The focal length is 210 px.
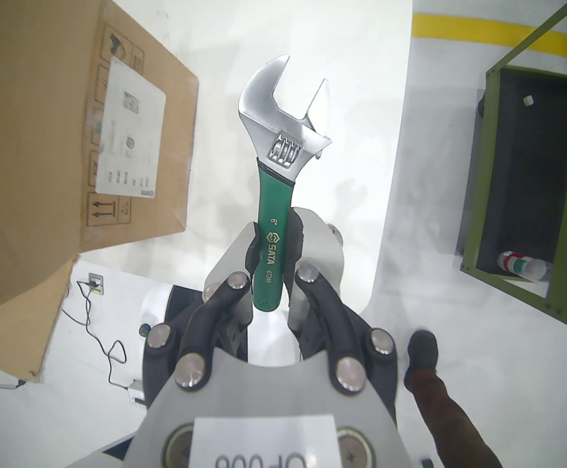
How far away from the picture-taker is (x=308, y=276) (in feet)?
0.277

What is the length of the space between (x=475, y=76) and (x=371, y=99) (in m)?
0.890

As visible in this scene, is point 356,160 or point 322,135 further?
point 356,160

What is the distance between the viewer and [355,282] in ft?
0.930

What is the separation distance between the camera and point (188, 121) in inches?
12.19

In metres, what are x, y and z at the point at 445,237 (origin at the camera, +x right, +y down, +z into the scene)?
(0.675, 0.045, 0.786)

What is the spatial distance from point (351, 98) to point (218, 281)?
28.4 cm

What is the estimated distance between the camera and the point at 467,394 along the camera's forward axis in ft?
2.592

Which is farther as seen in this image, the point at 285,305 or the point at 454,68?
the point at 454,68

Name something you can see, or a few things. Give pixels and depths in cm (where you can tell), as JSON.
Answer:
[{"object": "green-framed bin", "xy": [509, 177]}, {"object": "adjustable wrench", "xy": [284, 146], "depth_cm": 10.7}]

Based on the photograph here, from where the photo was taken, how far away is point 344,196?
276 mm

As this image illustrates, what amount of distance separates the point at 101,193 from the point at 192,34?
286 millimetres

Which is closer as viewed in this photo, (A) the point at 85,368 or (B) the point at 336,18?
(B) the point at 336,18

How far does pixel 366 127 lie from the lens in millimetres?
262

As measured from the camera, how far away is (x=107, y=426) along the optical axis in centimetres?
127.6

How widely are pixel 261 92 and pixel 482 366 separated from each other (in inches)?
50.34

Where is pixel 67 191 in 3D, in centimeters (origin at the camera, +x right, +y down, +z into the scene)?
(-16.8, -2.8, 16.6)

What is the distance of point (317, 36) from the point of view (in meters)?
0.265
